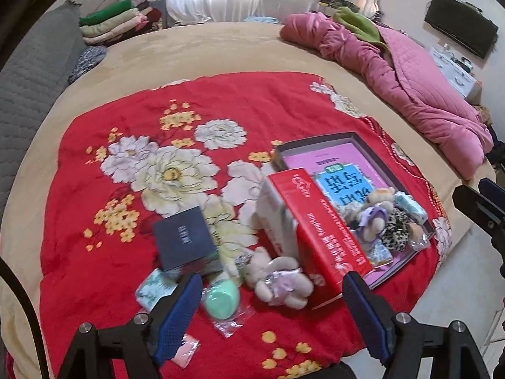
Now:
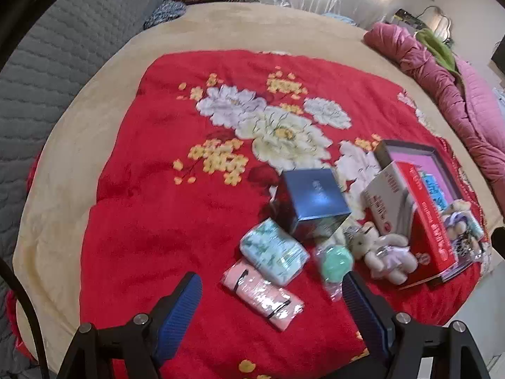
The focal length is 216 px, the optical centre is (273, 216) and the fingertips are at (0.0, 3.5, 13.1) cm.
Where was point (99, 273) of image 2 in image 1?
[54, 334]
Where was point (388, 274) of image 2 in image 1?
[283, 300]
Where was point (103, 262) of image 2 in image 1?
[55, 325]
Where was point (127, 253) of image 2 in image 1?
[68, 316]
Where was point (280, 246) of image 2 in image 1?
[165, 294]
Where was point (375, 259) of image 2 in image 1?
[264, 288]
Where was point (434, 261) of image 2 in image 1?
[329, 281]
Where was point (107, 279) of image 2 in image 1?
[59, 338]
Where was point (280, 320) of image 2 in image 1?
[180, 359]
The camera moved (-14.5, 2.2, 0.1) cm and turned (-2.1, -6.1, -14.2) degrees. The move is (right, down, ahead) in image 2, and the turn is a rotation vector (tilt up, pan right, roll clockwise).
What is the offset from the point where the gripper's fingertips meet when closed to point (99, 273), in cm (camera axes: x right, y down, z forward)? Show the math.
Same point in image 1: (54, 334)
Lens distortion: too large to triangulate
Depth ≈ 20.7 cm
Right of the camera ≈ -23.1 cm
Down from the camera ≈ 7.5 cm
From the fingertips = (right, down, depth) - fingertips = (-23.1, 7.5, 20.7) - (0.0, 3.5, 13.1) = (-23.1, 4.0, 7.6) cm
Would the fingertips close on that exact spot? no
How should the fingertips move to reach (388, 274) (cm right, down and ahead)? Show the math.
Same point in image 1: (283, 300)
Lens distortion: too large to triangulate
Depth ≈ 26.1 cm
Right of the camera ≈ 15.8 cm
Down from the camera ≈ 8.0 cm
From the fingertips = (right, down, depth) - fingertips = (15.8, 8.0, 26.1) - (0.0, 3.5, 13.1) = (15.8, 4.5, 13.0) cm
Would the fingertips close on that exact spot? no
